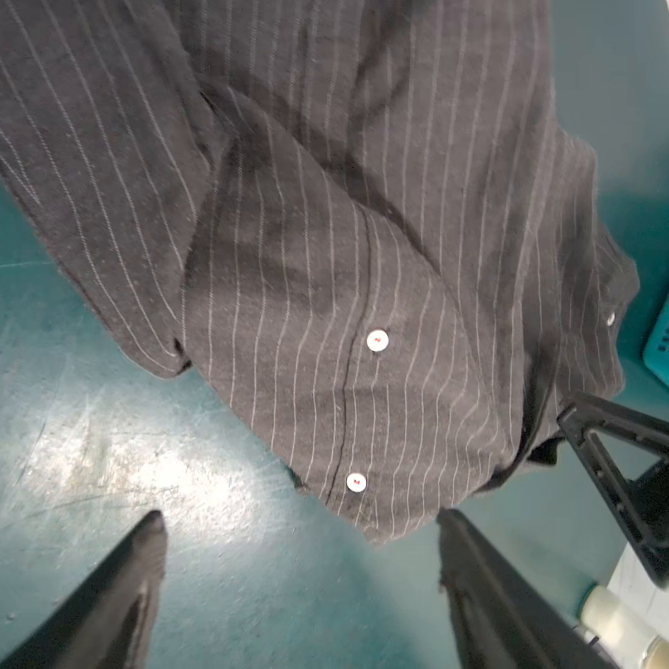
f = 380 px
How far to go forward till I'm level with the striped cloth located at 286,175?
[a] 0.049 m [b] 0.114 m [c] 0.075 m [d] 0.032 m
b
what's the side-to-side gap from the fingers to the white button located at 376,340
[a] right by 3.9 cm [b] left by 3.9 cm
a
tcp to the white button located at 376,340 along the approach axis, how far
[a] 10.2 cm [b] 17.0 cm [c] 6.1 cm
a
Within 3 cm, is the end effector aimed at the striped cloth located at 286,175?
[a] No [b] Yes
a
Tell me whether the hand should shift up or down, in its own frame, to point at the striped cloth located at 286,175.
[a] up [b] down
a
